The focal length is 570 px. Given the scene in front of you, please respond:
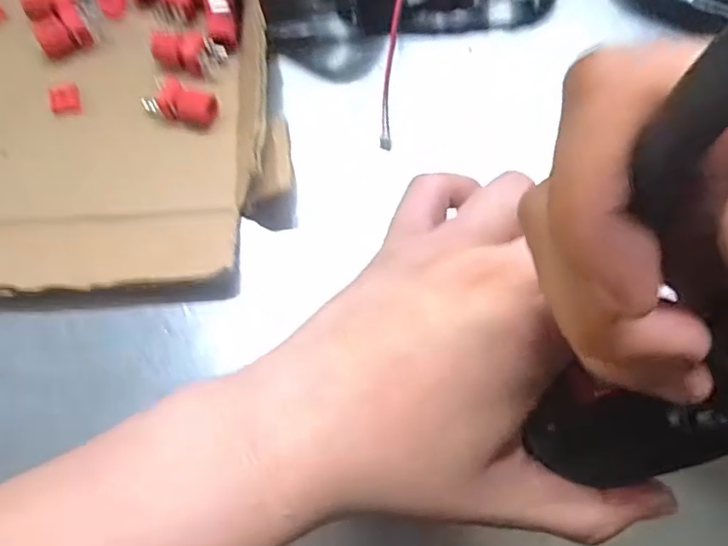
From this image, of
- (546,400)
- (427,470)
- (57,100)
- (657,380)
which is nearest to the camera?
(657,380)

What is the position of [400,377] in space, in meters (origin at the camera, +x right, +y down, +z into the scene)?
(0.011, 0.032, 0.172)

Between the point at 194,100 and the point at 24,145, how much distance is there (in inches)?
3.86

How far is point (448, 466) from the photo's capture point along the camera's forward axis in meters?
0.17

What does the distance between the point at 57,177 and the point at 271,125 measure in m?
0.12

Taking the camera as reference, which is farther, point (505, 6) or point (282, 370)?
point (505, 6)

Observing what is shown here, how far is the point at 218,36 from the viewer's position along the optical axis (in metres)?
0.27

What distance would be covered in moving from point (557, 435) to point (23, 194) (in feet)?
0.84

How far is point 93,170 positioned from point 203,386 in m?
0.16

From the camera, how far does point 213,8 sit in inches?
10.65

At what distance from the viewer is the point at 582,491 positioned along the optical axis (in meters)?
0.18

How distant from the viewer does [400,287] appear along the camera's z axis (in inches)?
7.51

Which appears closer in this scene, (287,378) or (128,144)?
(287,378)

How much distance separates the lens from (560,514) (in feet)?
0.58

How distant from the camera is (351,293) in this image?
19.8cm

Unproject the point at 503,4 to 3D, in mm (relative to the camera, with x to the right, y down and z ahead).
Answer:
(73, -141, 298)

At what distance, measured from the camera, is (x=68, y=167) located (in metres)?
0.28

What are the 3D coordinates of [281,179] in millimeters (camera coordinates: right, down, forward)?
(-33, -38, 230)

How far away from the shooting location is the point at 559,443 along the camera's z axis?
193 mm

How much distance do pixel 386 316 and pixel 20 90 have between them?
0.23 meters

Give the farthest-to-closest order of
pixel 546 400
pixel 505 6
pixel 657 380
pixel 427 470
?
pixel 505 6 → pixel 546 400 → pixel 427 470 → pixel 657 380

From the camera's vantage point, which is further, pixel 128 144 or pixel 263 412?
pixel 128 144
